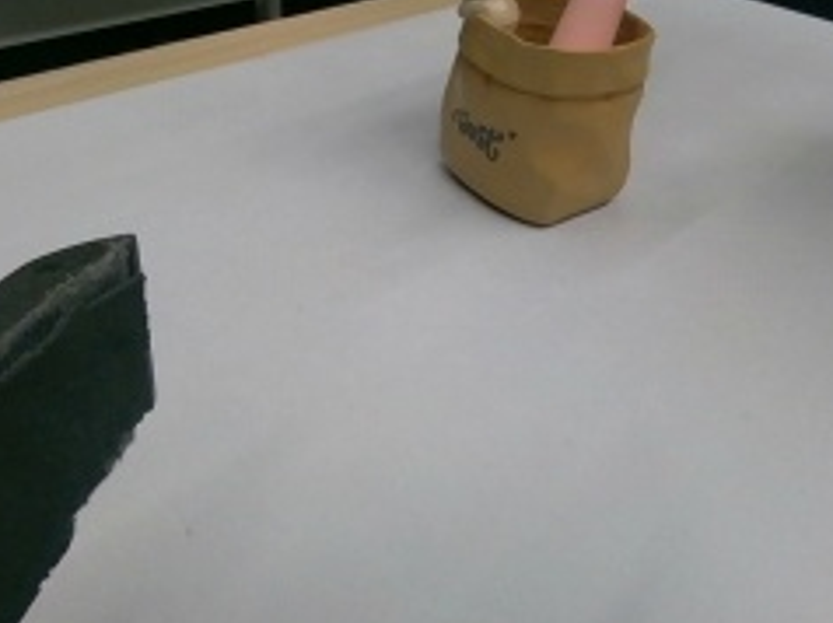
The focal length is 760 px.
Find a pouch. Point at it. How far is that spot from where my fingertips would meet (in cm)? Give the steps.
Where the fingertips would meet: pixel (516, 263), depth ≈ 11.4 cm
Pouch: pixel (544, 110), depth ≈ 28.6 cm
Ahead = object depth − fingertip depth = 28.6 − 11.4 = 17.2 cm
Right of the fingertips ≈ 2.5 cm
Down from the fingertips ≈ -4.6 cm
Total distance = √(ahead² + right² + down²) = √(17.2² + 2.5² + (-4.6)²) = 18.0 cm
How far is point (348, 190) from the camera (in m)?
0.329
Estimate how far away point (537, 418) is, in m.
0.230
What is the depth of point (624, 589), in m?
0.185
